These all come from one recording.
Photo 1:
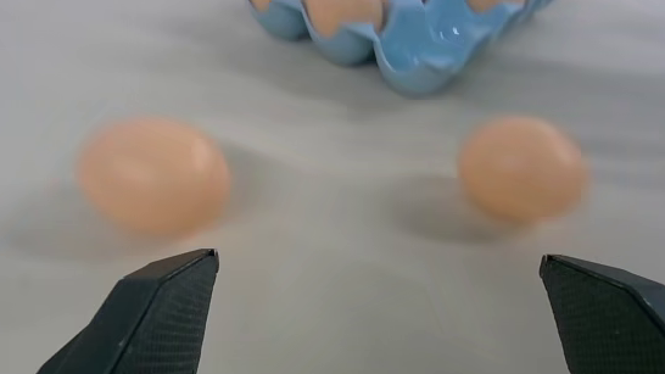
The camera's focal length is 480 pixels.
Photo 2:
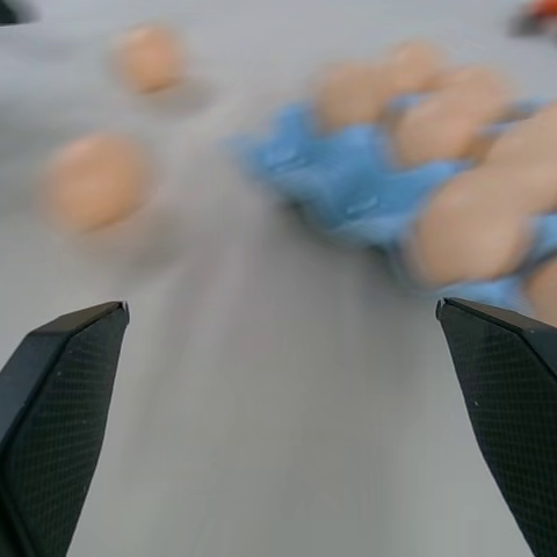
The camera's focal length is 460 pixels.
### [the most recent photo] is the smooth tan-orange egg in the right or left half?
left

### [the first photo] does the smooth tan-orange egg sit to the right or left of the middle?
left

